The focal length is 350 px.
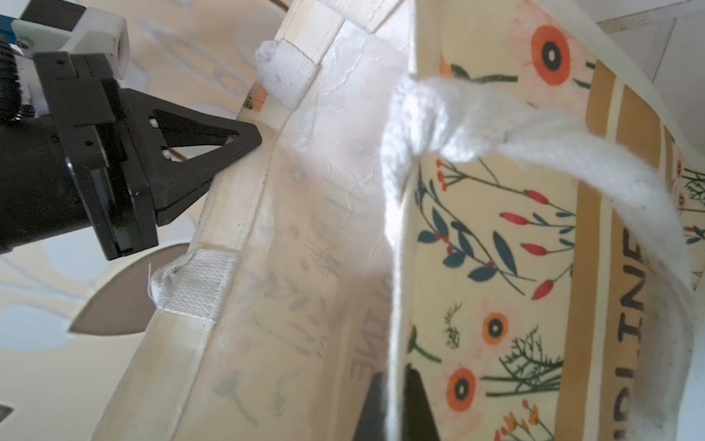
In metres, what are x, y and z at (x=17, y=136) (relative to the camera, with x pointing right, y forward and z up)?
(-0.150, 0.174, 0.037)

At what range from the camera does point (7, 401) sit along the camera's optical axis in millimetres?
400

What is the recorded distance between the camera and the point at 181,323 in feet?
0.713

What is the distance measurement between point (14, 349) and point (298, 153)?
0.339 m

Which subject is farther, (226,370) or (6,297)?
(6,297)

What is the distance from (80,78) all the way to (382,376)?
189 mm

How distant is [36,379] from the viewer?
1.315ft

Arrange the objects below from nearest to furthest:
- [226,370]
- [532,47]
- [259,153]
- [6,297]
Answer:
[532,47], [226,370], [259,153], [6,297]

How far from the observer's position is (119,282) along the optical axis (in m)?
0.387

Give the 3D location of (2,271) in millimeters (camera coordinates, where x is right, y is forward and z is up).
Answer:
(-303, 349, -40)

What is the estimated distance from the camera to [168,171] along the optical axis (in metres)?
0.200

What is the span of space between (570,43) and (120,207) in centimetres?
22.7

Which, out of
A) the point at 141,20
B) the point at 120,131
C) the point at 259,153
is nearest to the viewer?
the point at 120,131

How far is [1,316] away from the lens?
363 millimetres

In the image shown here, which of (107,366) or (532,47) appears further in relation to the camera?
(107,366)

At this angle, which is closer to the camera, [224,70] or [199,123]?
[199,123]

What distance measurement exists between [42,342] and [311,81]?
0.367m

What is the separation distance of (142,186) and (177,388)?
0.102 m

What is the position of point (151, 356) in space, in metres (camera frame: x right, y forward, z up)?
(-0.105, 0.204, -0.066)

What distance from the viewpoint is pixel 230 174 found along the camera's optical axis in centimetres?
24.5

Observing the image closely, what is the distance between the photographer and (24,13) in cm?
21.0

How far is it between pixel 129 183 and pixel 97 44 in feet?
0.310

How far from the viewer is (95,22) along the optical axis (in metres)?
0.223
